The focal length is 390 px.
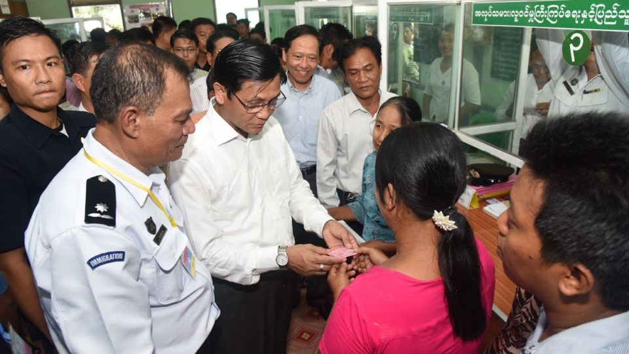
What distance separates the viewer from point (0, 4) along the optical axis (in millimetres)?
6004

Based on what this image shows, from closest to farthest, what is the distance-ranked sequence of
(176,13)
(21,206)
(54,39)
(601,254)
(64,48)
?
(601,254) → (21,206) → (54,39) → (64,48) → (176,13)

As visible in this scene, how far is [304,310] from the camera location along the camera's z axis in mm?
2779

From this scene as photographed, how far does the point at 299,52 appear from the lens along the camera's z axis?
9.53ft

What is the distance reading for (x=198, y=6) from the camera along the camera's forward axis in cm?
1042

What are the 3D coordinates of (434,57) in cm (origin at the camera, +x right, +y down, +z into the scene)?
(98, -97, 314)

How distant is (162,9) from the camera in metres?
10.2

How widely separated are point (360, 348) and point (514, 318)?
1.66 ft

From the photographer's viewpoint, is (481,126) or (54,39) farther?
(481,126)

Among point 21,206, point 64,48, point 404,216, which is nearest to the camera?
point 404,216

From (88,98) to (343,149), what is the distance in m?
1.54

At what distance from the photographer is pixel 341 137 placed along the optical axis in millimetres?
2525

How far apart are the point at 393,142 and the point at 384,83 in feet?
6.99

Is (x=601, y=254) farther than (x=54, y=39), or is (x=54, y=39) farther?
(x=54, y=39)

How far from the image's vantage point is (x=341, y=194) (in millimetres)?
2766

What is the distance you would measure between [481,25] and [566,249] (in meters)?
1.99

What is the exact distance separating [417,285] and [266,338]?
102cm

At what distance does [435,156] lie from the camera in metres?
0.98

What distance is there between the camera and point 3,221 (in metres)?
1.24

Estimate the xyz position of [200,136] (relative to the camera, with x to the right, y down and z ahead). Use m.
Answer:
(-0.44, -0.16, 1.49)

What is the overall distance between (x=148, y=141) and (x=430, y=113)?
2.72 m

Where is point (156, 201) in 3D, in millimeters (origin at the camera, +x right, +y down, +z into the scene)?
(-461, 72, 1128)

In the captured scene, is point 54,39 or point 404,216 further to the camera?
point 54,39
